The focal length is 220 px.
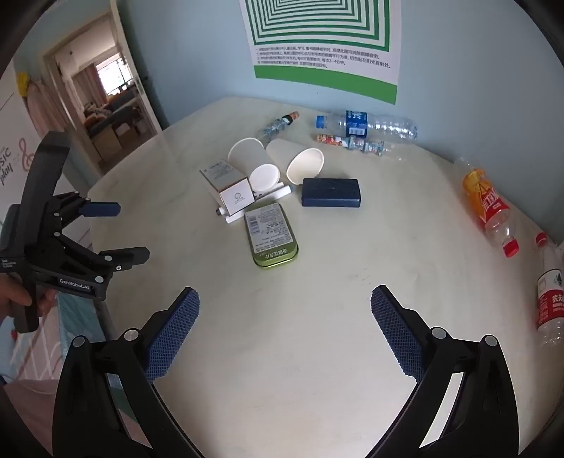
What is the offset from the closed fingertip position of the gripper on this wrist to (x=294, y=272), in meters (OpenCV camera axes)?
(0.010, 0.015, 0.127)

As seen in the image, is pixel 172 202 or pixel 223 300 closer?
pixel 223 300

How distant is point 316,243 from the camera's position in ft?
0.914

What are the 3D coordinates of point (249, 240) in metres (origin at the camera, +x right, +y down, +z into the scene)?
(-0.047, 0.013, 0.281)

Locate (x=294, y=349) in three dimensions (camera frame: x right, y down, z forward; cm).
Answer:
(0.9, 12.4, 20.1)

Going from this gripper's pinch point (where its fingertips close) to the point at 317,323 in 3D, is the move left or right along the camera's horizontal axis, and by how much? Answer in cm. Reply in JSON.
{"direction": "right", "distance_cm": 3.4}

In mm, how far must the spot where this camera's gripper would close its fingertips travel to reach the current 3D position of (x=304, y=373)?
123

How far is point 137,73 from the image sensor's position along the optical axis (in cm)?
93.2

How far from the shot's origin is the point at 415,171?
1.145ft

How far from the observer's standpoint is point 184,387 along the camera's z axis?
176mm

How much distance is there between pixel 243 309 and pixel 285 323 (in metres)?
0.052

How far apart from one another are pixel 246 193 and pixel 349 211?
0.150 m

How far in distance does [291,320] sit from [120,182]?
550mm

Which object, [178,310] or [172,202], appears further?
[172,202]

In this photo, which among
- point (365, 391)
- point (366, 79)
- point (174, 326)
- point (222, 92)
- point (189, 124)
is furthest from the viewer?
point (222, 92)

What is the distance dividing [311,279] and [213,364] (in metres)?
0.151

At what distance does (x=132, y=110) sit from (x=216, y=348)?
3920 millimetres

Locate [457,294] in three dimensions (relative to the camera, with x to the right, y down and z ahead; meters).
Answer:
(0.221, 0.082, 0.204)

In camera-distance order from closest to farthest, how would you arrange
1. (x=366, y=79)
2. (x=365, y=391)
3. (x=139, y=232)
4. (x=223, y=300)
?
1. (x=365, y=391)
2. (x=223, y=300)
3. (x=139, y=232)
4. (x=366, y=79)

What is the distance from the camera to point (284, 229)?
281 millimetres

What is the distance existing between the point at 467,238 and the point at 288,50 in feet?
2.018

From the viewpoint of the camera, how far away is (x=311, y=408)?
159mm

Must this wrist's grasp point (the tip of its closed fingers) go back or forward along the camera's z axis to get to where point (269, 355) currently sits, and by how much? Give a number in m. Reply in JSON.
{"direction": "forward", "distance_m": 0.069}

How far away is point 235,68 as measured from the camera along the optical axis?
61.5cm

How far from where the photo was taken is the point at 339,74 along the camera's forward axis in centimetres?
41.9

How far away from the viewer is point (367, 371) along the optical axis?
0.175 metres

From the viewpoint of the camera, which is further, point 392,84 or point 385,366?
point 392,84
